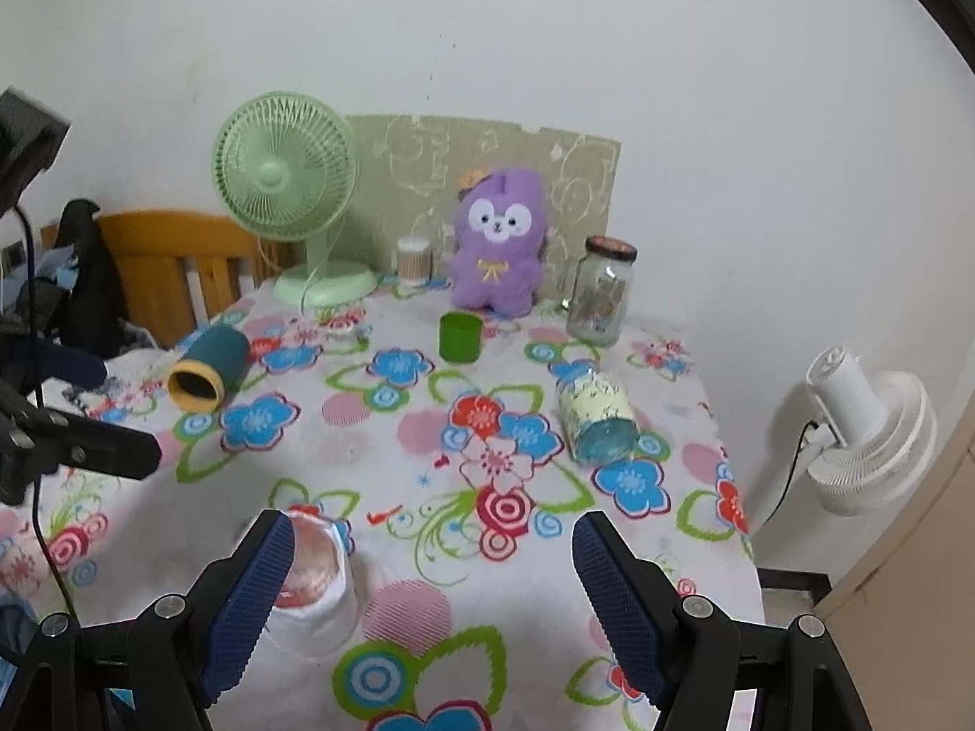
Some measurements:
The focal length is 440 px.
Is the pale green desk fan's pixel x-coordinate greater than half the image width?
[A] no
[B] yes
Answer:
A
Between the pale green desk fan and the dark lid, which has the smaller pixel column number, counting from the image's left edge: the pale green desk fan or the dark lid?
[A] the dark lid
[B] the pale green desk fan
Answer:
B
